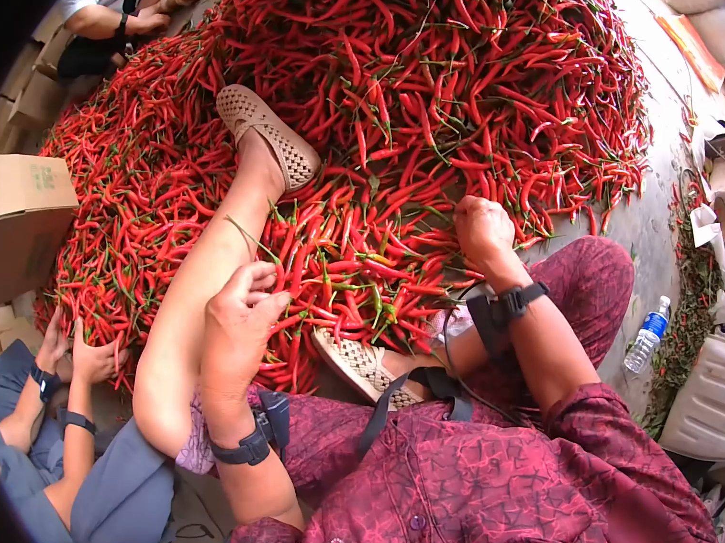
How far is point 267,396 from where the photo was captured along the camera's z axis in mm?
299

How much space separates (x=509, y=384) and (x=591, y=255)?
8.80 inches

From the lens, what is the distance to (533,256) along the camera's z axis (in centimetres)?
47.6

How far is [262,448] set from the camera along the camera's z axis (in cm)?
25.3

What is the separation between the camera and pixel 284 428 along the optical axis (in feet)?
0.979

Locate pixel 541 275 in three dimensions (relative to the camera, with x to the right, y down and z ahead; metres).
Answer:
(0.252, 0.003, 0.362)

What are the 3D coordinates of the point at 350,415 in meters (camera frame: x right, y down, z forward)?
(-0.023, 0.208, 0.391)

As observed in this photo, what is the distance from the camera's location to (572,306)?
31.9 centimetres

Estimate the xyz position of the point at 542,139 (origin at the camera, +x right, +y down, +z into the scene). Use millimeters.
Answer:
(315, -248, 419)

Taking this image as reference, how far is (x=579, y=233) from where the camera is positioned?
0.461 meters

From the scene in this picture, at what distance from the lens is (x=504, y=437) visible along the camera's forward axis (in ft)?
0.643

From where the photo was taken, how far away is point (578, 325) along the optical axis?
313 mm

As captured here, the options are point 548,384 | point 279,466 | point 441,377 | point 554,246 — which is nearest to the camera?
point 548,384

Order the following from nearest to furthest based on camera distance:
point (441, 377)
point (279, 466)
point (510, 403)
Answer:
point (279, 466), point (510, 403), point (441, 377)

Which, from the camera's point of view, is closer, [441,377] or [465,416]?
[465,416]

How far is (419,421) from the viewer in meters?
0.269

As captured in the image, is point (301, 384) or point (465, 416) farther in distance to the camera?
point (301, 384)

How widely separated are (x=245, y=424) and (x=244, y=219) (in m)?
0.264

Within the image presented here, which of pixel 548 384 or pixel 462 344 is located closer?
pixel 548 384

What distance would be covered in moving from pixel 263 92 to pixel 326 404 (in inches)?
20.67

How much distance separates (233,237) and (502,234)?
36.5 centimetres

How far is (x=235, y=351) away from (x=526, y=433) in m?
0.265

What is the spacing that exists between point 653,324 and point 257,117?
2.993 ft
